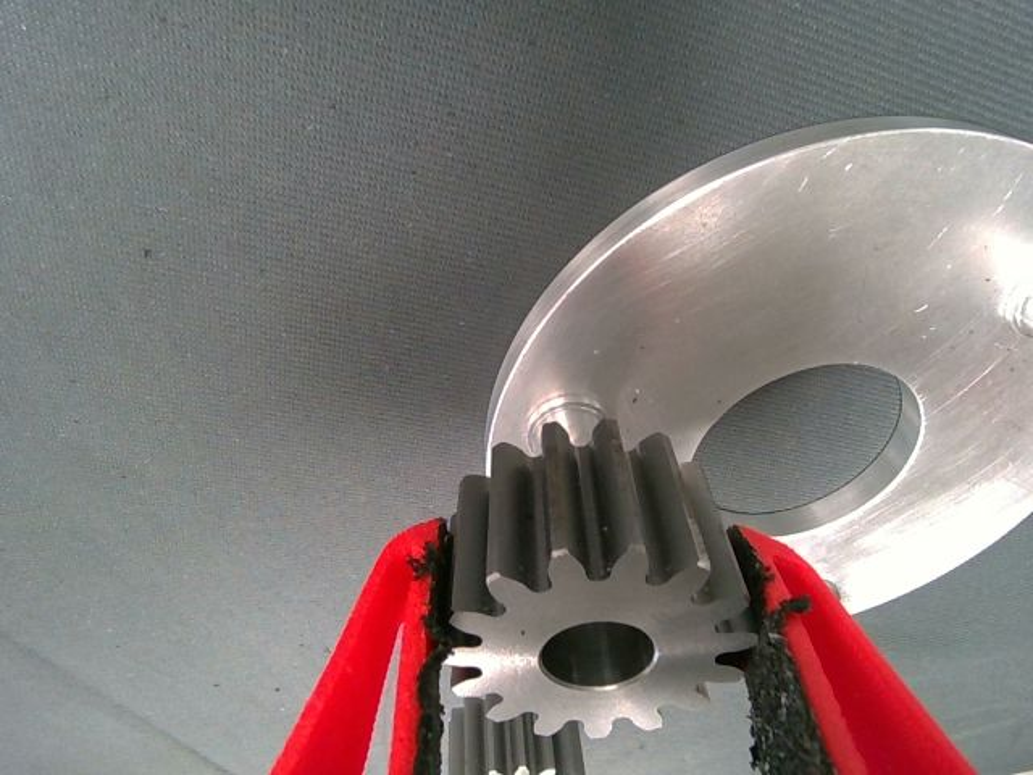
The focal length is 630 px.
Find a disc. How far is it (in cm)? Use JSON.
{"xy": [865, 242], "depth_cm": 10.7}
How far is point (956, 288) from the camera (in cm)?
11.4
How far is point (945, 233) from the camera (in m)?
0.11
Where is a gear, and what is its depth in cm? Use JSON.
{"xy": [601, 590], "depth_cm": 7.4}
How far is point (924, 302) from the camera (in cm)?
11.5
